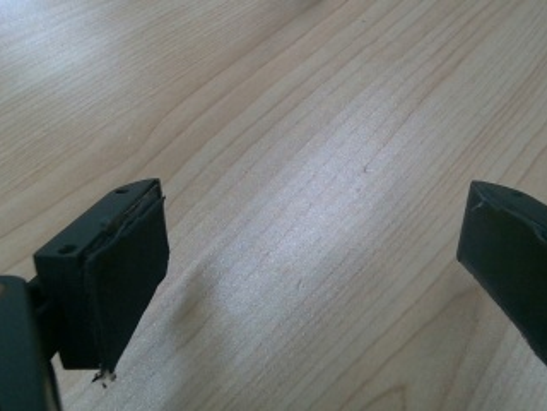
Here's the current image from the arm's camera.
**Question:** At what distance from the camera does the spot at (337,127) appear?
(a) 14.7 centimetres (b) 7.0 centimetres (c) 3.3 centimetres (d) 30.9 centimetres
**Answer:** (a)

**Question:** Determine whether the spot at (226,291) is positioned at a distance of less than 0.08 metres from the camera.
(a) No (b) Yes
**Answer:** (a)

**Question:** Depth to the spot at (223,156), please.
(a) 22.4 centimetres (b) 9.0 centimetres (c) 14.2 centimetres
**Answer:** (c)

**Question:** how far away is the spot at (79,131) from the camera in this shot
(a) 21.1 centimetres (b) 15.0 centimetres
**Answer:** (b)

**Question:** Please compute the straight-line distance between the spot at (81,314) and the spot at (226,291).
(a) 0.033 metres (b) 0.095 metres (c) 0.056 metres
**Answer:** (c)

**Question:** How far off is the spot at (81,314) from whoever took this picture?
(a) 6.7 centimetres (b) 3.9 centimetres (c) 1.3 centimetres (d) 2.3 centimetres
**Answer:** (a)

